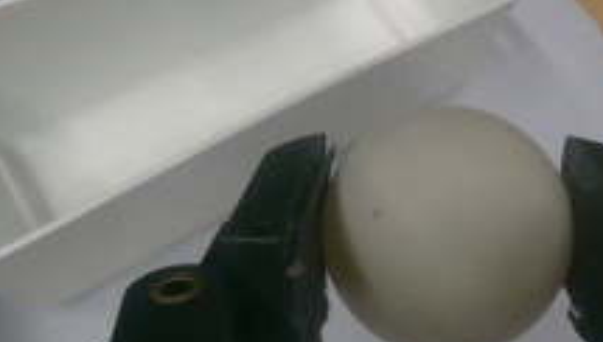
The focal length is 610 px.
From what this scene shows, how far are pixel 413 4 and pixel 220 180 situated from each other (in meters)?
0.179

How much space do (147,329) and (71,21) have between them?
9.51 inches

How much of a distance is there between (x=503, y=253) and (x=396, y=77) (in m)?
0.207

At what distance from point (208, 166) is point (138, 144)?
102 mm

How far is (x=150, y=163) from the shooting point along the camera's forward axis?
1.088ft

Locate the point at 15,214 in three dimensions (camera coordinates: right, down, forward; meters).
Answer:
(-0.135, 0.021, 0.313)

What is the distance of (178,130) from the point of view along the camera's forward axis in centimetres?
33.9

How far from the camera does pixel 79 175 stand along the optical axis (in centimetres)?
32.9

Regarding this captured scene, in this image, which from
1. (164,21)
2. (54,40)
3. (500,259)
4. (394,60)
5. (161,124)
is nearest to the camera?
(500,259)

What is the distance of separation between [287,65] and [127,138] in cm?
9.6

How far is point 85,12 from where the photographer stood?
27.7cm

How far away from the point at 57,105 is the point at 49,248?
4.53 inches

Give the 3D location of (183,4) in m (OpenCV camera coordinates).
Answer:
(-0.056, -0.082, 0.305)

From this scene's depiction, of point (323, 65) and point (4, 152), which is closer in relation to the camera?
point (4, 152)

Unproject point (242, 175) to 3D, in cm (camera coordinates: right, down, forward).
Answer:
(-2.5, 0.2, 27.8)

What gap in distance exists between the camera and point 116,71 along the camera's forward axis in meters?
0.322

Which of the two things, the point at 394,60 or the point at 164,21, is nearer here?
the point at 394,60

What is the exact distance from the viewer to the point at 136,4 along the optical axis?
28.8 centimetres

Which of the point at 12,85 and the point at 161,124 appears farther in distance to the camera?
the point at 161,124

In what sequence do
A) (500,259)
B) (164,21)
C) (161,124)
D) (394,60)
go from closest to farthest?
(500,259)
(394,60)
(164,21)
(161,124)

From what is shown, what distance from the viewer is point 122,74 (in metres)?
0.326

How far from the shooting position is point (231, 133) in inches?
9.18

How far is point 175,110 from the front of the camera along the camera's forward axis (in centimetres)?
34.4
